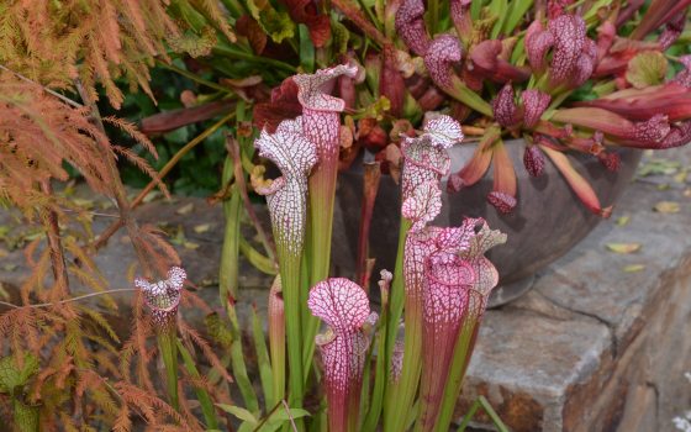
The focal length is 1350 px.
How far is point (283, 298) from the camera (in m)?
1.650
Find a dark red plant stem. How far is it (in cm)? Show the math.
Position in the image: (367, 217)
Edge pixels: (360, 285), (373, 162)
Size in the image = sqrt((373 - 360)^2 + (285 - 162)^2) = 124 px
Actual size ≈ 16.2 cm
Distance = focal length * actual size / size in the image = 1350 * 16.2 / 124 = 176.4 cm
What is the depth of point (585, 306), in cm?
216.1
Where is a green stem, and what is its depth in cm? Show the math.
Position in the image: (318, 245)
Edge pixels: (306, 368), (326, 161)
Size in the image = sqrt((326 - 306)^2 + (368 - 161)^2) = 208 px
Actual size ≈ 25.2 cm
Distance = focal length * actual size / size in the image = 1350 * 25.2 / 208 = 163.6 cm
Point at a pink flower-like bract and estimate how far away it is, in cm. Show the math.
Position in the image: (289, 183)
Edge pixels: (286, 120), (290, 253)
Size in the image = sqrt((290 - 286)^2 + (253 - 120)^2) = 133 px
Actual size ≈ 15.6 cm
Distance = focal length * actual size / size in the image = 1350 * 15.6 / 133 = 158.3 cm
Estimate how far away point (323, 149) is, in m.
1.594
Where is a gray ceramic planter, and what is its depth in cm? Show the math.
Position in the image: (523, 228)
Edge pixels: (336, 231), (615, 201)
Size in the image = sqrt((615 - 336)^2 + (231 - 201)^2) = 281 px
Actual size ≈ 41.3 cm
Distance = focal length * actual size / size in the image = 1350 * 41.3 / 281 = 198.4 cm
